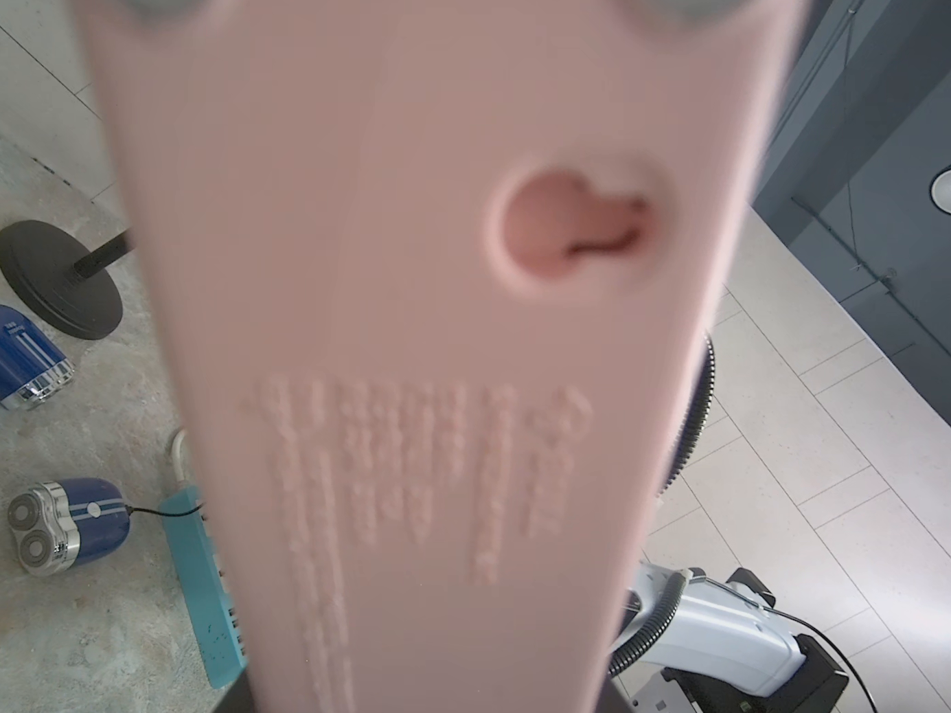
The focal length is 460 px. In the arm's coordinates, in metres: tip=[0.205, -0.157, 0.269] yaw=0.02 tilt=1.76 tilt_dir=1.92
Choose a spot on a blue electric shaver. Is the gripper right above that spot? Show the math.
Blue electric shaver: pixel (67, 526)
Where the gripper would land: below the image
Offset right in the image ≈ -0.058 m
Offset up in the image ≈ 0.197 m
Image right, in the arm's axes = (cos(yaw), sin(yaw)) = (cos(0.02), sin(0.02)) = (1.000, 0.020)
Image up, in the arm's axes = (-sin(yaw), cos(yaw)) = (-0.020, 1.000)
Move = offset right * image right + offset up * image up = -0.058 * (1.000, 0.020) + 0.197 * (-0.020, 1.000) = (-0.062, 0.196) m
Goal = tip + move = (0.205, -0.157) + (-0.062, 0.196) = (0.143, 0.039) m
Distance to move = sqrt((-0.062)^2 + 0.196^2) = 0.206 m
Lined up (within 0.02 m)? 0.206 >= 0.02, so no
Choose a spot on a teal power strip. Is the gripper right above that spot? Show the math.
Teal power strip: pixel (209, 590)
Where the gripper would land: below the image
Offset right in the image ≈ 0.040 m
Offset up in the image ≈ 0.268 m
Image right, in the arm's axes = (cos(yaw), sin(yaw)) = (cos(0.02), sin(0.02)) = (1.000, 0.020)
Image up, in the arm's axes = (-sin(yaw), cos(yaw)) = (-0.020, 1.000)
Move = offset right * image right + offset up * image up = 0.040 * (1.000, 0.020) + 0.268 * (-0.020, 1.000) = (0.035, 0.269) m
Goal = tip + move = (0.205, -0.157) + (0.035, 0.269) = (0.240, 0.112) m
Distance to move = sqrt(0.035^2 + 0.269^2) = 0.271 m
Lined up (within 0.02 m)? 0.271 >= 0.02, so no
